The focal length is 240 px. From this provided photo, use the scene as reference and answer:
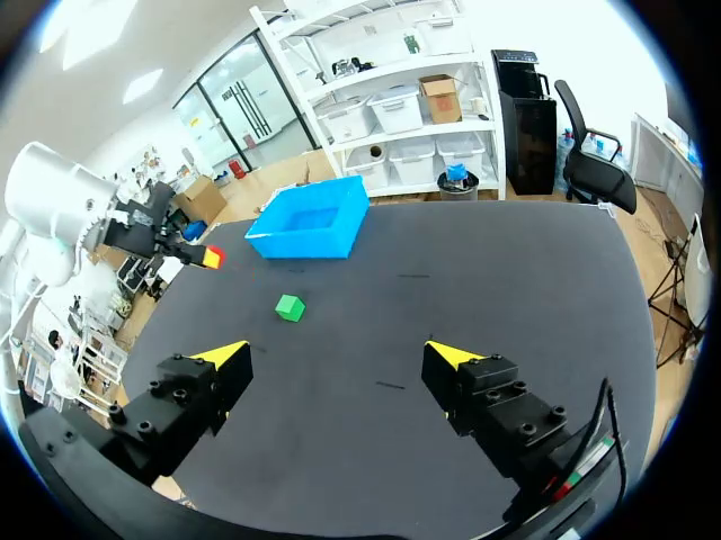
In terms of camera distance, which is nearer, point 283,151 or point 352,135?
point 352,135

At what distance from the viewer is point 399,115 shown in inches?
43.74

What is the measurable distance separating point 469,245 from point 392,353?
0.201 m

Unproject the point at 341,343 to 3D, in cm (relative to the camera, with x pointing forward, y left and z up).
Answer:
(30.9, 0.7, -10.9)

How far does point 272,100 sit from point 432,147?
9.558 ft

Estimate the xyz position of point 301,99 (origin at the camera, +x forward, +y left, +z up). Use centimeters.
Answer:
(124.0, 29.2, 104.2)

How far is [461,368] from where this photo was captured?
0.237 ft

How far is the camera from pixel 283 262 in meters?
0.481

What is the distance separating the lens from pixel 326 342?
1.045ft

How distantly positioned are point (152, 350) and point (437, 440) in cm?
69.2

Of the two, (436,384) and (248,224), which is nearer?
(436,384)

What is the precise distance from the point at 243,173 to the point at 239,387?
177.40 inches

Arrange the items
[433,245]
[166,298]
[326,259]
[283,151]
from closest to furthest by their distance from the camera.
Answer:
1. [433,245]
2. [326,259]
3. [166,298]
4. [283,151]

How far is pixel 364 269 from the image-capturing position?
38.6 cm

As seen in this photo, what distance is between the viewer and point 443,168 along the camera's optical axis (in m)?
1.367

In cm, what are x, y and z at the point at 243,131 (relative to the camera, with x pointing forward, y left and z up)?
(340.8, 179.7, 229.7)

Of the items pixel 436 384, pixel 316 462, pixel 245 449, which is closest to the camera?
pixel 436 384

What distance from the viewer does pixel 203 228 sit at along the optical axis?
3028 millimetres

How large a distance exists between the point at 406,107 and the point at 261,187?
8.065 ft

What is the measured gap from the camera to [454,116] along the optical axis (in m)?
1.049

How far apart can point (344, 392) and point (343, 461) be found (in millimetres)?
91

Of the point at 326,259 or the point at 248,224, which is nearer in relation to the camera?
the point at 326,259

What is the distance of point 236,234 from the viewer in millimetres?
670
